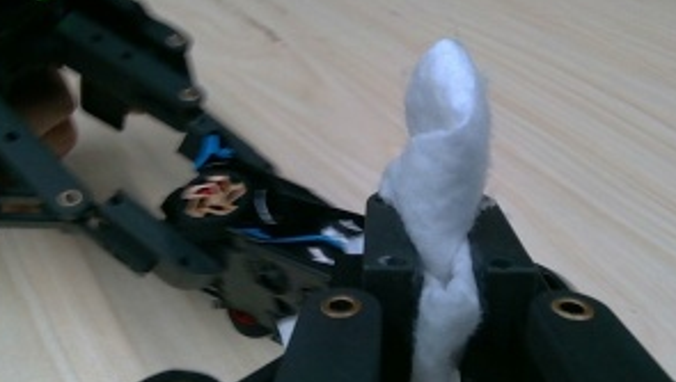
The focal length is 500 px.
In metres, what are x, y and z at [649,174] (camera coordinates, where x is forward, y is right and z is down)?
(0.224, 0.147, -0.008)

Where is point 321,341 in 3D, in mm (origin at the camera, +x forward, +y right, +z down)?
(62, -2, 19)

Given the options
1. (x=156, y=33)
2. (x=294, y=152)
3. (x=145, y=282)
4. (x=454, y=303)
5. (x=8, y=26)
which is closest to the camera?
(x=454, y=303)

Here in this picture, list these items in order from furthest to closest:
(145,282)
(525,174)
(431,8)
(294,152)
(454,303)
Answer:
(431,8) → (294,152) → (525,174) → (145,282) → (454,303)

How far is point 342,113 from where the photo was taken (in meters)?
0.27

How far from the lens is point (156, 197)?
241 millimetres

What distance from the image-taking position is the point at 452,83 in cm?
8.2

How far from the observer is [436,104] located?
8.5 centimetres

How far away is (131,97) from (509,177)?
16.4 cm

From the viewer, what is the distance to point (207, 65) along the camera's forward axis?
31.8 centimetres

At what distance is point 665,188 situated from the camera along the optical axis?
0.712 feet

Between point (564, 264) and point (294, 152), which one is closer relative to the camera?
point (564, 264)

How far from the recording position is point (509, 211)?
216mm

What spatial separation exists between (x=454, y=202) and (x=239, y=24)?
1.004ft

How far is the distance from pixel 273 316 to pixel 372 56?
0.648 ft

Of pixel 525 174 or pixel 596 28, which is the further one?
pixel 596 28

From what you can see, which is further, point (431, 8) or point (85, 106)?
point (431, 8)

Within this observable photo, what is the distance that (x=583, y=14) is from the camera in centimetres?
32.9

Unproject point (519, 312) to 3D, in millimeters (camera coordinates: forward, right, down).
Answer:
(74, 28, 19)

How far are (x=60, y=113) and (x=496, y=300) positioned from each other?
0.619 feet

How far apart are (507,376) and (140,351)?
151mm

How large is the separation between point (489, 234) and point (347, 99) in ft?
0.68

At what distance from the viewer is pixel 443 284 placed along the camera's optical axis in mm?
80
